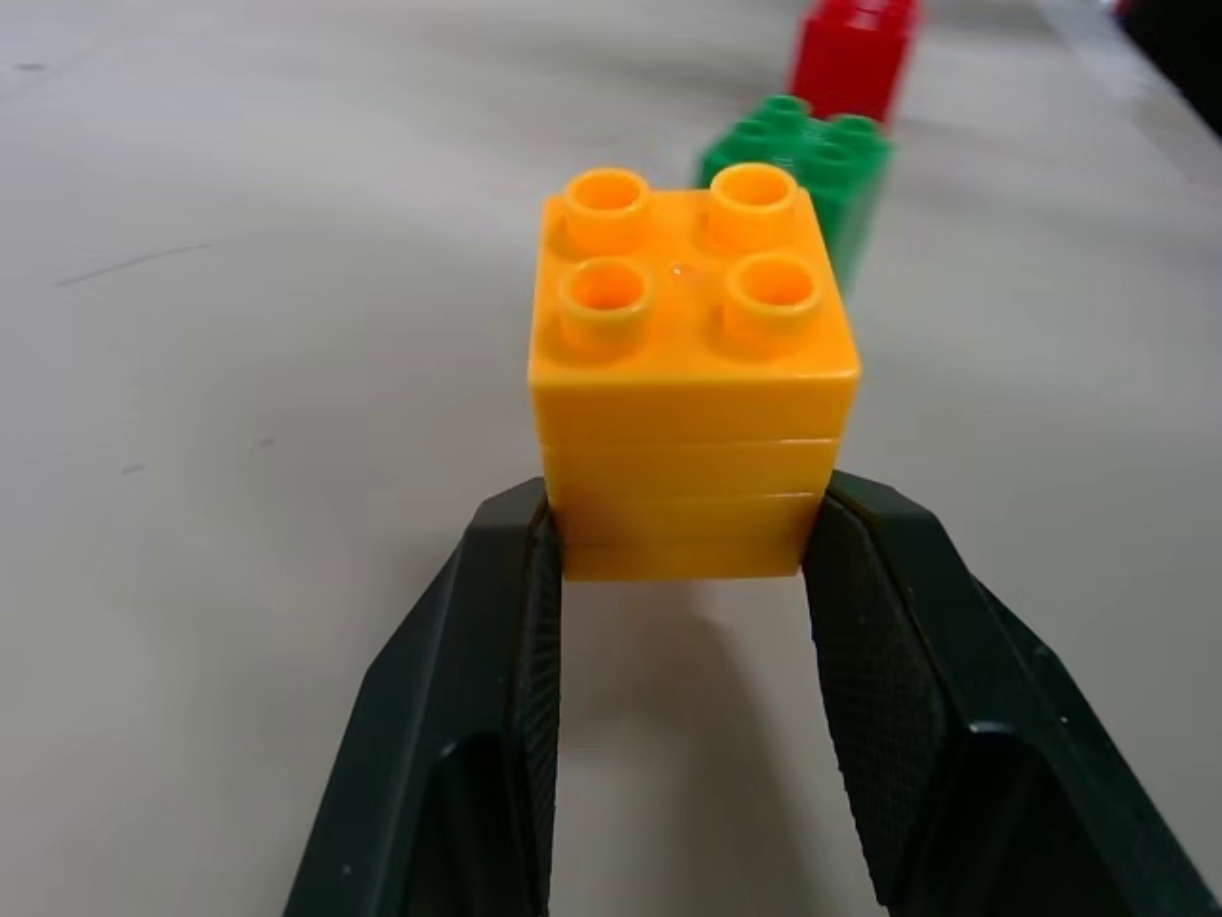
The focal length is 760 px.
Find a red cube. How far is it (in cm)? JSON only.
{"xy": [854, 39], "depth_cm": 20.0}
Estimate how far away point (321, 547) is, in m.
0.11
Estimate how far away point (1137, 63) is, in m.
0.29
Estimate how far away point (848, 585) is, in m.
0.08
